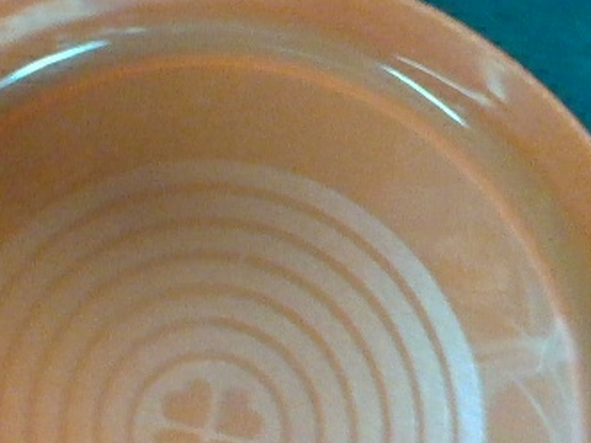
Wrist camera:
What is the depth value of the red plate at 209,344? Answer in cm. No need to be exact. Write numbers in words.
twenty-two centimetres
Please verify whether the lens is less than 16 centimetres from the point at 159,299.
no
Need depth of the point at 271,61 from the camera. Answer in cm. No need to be exact. Write numbers in words.
twenty-two centimetres
Along the viewing direction, how far away is the point at 187,431? Answer in cm. No need to be exact. Write numbers in words.
twenty-two centimetres
Estimate how far from the lens the point at 93,86 is. Answer in cm. No need to be exact. Write numbers in words.
twenty-two centimetres
What's the camera depth reading for the point at 526,264? Answer in cm. No need to be exact. Write numbers in words.
twenty-two centimetres
Find the depth of the point at 34,237. Answer in cm. No need to be exact. Write numbers in words.
twenty-two centimetres
